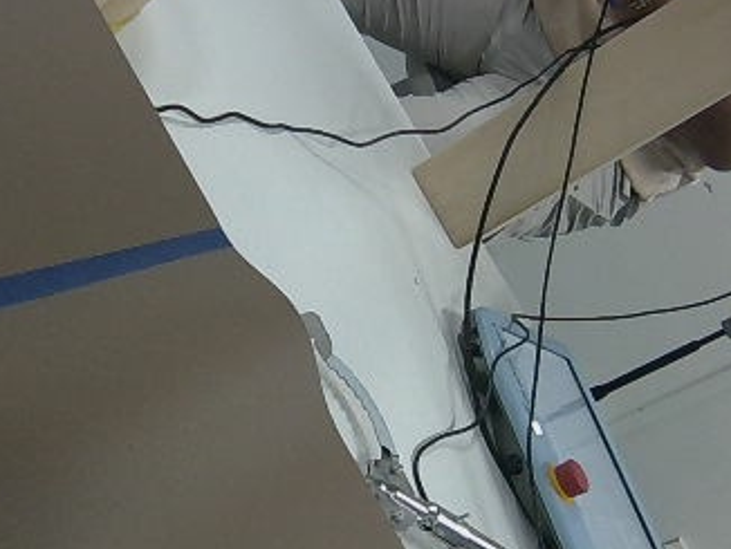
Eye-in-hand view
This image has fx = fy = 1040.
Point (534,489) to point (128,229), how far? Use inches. 19.3 inches
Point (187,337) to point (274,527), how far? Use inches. 3.1 inches
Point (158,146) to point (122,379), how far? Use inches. 5.6 inches
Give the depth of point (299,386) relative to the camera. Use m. 0.431 metres
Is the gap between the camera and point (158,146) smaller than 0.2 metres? No
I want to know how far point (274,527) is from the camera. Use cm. 36.6 centimetres
